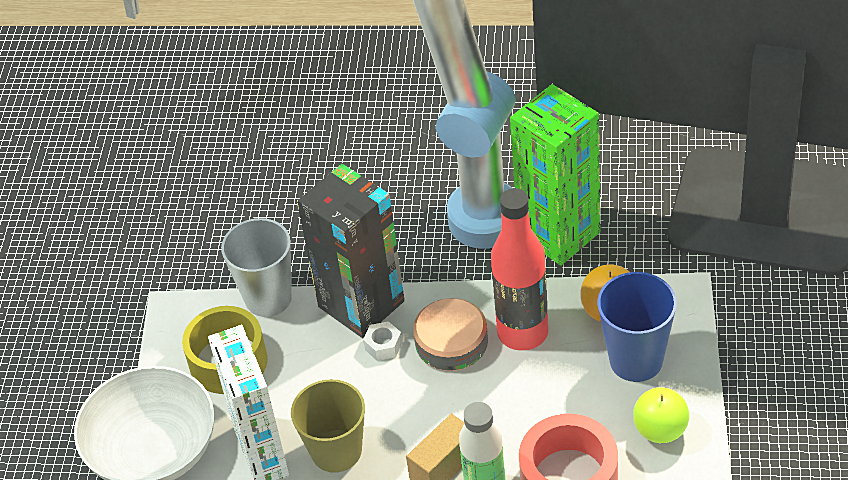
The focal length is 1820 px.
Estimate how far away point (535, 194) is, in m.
2.120
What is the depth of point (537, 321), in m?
2.067
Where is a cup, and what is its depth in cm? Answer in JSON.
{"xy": [636, 312], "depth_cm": 206.2}
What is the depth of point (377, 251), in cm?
205.6
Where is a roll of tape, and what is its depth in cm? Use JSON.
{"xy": [213, 325], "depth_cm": 212.6}
